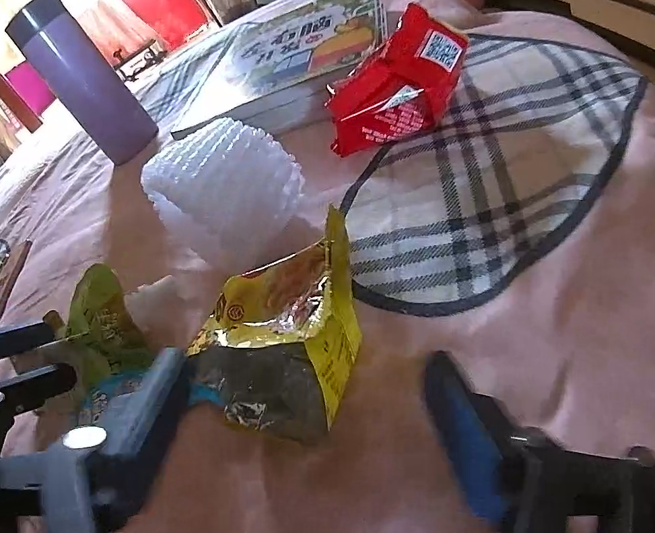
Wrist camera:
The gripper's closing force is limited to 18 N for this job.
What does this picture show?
It shows a gripper over a pink fabric surface strewn with snack-style wrappers, white packaging, a plaid cloth and a few other items.

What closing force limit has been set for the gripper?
The closing force is limited to 18 N.

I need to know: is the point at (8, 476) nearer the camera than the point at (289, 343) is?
Yep

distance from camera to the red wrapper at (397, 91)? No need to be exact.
165 mm

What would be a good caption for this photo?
A gripper's view of wrappers and odds and ends scattered on a pink cloth.

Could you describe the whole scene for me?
Several wrappers, including a yellow one and a red one, lie on a pink cloth along with a bundle of white bubbly packaging. Behind them are a dark bluish-purple cylinder, a book or box with a colourful cover, and a plaid piece of fabric with a dark border. Dark gripper parts reach in from the bottom of the view.

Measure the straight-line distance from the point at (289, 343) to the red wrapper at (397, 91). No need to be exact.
117 mm

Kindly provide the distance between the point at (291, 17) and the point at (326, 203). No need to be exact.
240 mm

